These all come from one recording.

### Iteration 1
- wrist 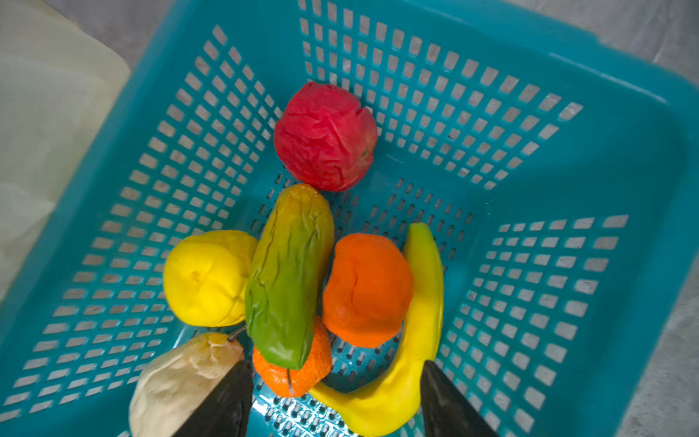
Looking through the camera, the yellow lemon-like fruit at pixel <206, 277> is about 0.157 m away.

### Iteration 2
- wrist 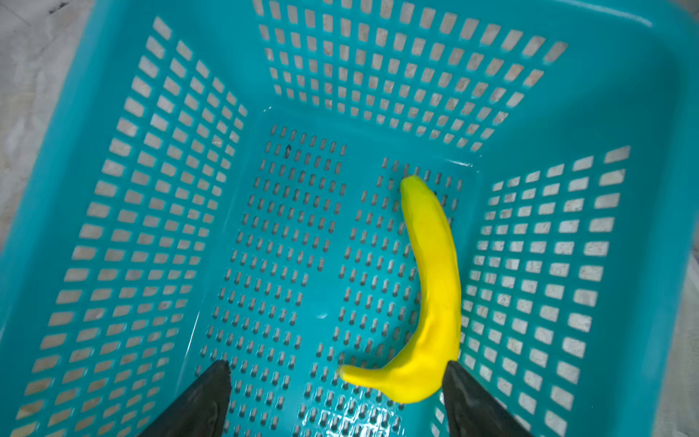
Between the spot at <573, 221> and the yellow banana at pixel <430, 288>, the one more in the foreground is the spot at <573, 221>.
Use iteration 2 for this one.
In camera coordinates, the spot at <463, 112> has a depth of 0.162 m.
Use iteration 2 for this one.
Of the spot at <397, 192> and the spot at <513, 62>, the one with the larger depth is the spot at <397, 192>.
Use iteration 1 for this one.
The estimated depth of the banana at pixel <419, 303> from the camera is 0.166 m.
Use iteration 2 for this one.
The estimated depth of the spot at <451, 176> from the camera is 0.200 m.
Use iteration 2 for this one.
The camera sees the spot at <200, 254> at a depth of 0.191 m.
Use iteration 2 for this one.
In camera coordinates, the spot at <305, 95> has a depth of 0.192 m.
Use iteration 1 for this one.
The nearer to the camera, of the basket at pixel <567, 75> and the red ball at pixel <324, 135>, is the basket.
